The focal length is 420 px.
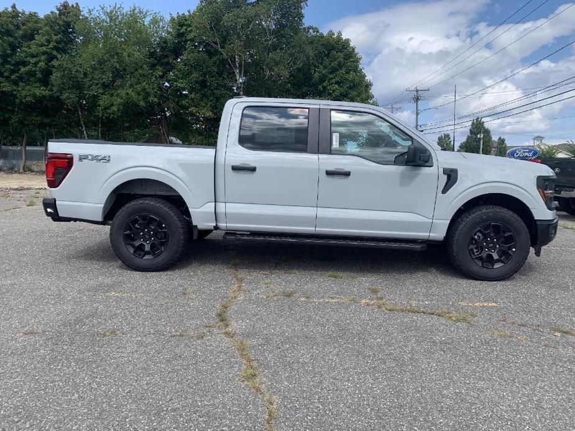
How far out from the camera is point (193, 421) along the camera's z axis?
2318 mm

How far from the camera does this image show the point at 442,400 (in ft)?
8.36

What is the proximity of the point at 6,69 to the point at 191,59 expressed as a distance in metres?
10.7

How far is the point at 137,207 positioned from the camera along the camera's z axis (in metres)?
4.82

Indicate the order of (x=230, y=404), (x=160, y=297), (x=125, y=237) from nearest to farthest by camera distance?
(x=230, y=404) < (x=160, y=297) < (x=125, y=237)

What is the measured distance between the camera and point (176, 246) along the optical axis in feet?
15.9

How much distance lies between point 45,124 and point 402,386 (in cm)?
2865

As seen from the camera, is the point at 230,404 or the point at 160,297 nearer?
the point at 230,404

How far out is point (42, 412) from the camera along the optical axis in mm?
2373

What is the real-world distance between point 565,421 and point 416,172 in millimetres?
2762

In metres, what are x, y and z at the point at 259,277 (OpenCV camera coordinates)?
(-0.32, 0.71, 4.85)

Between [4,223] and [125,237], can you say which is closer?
[125,237]

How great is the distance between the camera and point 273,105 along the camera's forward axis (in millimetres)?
4801

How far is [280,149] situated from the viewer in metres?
4.72

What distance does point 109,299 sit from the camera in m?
4.07

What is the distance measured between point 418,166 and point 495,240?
4.16ft

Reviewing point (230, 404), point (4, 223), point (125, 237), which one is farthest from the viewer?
point (4, 223)

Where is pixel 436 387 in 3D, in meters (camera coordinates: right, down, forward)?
(0.95, 1.10, 2.70)

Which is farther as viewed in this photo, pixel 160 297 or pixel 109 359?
pixel 160 297

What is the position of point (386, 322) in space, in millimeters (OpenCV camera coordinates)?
(854, 926, 3648)

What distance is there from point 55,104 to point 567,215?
1018 inches

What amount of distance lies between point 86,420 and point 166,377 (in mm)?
536

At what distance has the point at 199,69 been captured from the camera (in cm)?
2261
